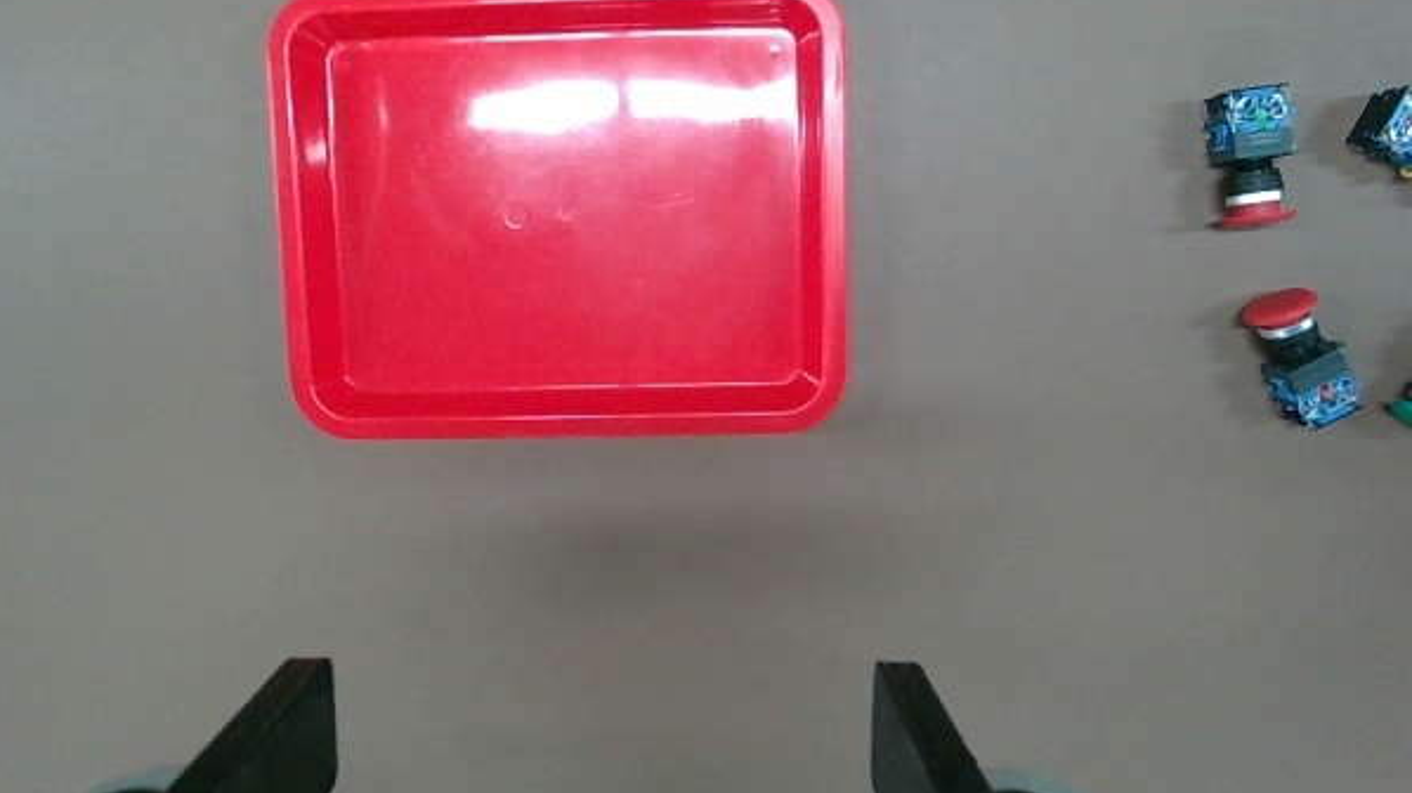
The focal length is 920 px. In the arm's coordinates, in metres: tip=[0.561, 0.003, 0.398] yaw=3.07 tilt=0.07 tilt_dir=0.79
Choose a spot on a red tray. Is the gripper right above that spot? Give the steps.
Red tray: at (565, 189)
Going straight down, the gripper lands at: (679, 342)
Error right in the image ≈ -0.067 m
Error up in the image ≈ 0.093 m
Image right, in the arm's axes = (cos(yaw), sin(yaw)) = (cos(3.07), sin(3.07)) = (-0.997, 0.072)
Image up, in the arm's axes = (-sin(yaw), cos(yaw)) = (-0.072, -0.997)
Move = error right · image right + error up · image up = -0.067 · (-0.997, 0.072) + 0.093 · (-0.072, -0.997) = (0.060, -0.098) m
New position = tip + move = (0.561, 0.003) + (0.060, -0.098) = (0.621, -0.095) m
Distance to move = √(0.060² + (-0.098)²) = 0.115 m
Lined up (within 0.02 m)? 0.115 ≥ 0.02, so no
